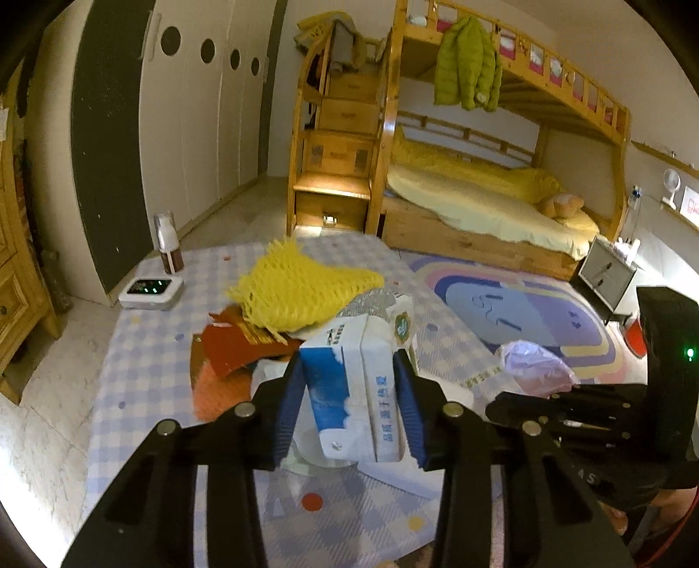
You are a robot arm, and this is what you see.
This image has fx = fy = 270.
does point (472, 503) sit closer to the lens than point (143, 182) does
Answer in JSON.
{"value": true}
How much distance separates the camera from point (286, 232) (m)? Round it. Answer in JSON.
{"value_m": 1.5}
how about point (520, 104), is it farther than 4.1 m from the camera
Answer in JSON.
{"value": false}
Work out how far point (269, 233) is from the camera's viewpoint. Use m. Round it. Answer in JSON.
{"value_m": 1.5}
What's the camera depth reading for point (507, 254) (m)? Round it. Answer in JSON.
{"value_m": 1.4}
